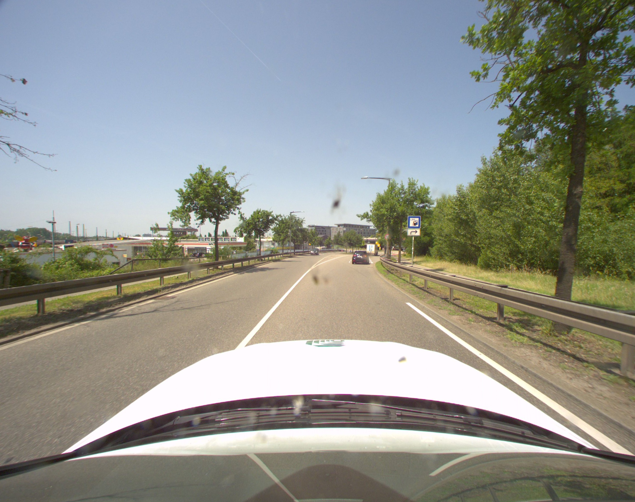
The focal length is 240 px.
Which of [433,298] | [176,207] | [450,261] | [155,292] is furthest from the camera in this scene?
[450,261]

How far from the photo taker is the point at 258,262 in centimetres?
2564

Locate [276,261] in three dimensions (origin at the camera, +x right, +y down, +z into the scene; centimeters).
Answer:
(-554, 145, 2896)

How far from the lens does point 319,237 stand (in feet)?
256

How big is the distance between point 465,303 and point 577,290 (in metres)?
3.59

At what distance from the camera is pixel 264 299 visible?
7.40 meters

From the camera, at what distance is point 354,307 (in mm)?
6479

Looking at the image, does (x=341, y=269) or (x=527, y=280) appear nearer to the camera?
(x=527, y=280)

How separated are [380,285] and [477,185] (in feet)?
28.3

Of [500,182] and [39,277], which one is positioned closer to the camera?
[39,277]

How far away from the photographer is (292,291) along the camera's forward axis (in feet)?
28.6

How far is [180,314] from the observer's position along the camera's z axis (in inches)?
224

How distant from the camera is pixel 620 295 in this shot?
6.01 m

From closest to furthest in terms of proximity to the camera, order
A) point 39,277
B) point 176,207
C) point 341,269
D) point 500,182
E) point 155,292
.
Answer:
1. point 155,292
2. point 39,277
3. point 500,182
4. point 176,207
5. point 341,269

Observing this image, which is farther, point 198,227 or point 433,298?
point 198,227

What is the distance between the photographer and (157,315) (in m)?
5.64

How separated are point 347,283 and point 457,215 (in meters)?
11.9

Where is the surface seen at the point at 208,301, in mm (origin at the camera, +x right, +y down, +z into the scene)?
(-3465, 1555, 7251)

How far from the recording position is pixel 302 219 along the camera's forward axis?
52.8 metres

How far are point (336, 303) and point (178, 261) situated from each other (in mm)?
14997

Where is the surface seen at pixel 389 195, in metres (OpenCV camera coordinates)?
(4.41, -3.50, 15.48)

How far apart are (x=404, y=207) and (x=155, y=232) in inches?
688

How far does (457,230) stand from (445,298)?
12.8m
